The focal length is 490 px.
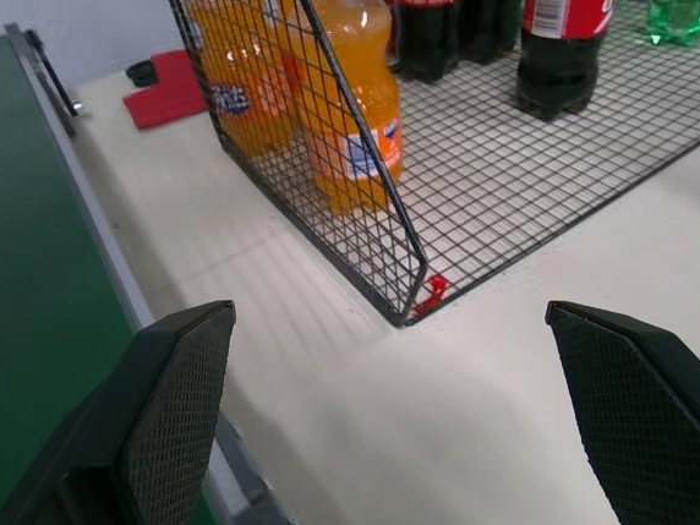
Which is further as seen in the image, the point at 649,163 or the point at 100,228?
the point at 649,163

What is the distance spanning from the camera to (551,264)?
27.7 centimetres

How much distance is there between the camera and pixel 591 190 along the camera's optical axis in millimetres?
320

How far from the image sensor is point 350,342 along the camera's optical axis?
25.8cm

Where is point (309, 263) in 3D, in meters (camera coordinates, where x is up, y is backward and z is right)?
(-0.001, -0.306, -0.026)

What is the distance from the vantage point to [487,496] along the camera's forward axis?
19.3cm

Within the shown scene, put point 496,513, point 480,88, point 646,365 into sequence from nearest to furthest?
point 646,365 → point 496,513 → point 480,88

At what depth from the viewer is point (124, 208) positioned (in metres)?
0.38

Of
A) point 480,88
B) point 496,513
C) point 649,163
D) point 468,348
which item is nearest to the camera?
point 496,513

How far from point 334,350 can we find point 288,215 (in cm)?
12.1

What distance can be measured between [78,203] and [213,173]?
0.503 ft

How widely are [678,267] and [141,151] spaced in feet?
1.37

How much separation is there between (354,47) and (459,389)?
18.4 cm

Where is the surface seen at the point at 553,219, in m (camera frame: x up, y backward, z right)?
(0.027, -0.304, 0.128)

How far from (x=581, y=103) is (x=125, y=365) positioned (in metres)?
0.40

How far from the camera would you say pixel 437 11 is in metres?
0.40

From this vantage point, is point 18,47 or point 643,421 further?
point 18,47

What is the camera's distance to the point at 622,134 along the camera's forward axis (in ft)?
1.18

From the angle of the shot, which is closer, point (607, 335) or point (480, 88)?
point (607, 335)

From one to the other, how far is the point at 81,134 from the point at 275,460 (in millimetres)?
407

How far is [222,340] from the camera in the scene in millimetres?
96

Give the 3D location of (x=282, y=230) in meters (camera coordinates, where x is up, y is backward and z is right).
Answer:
(0.022, -0.333, -0.046)

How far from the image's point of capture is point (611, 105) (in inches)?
15.35
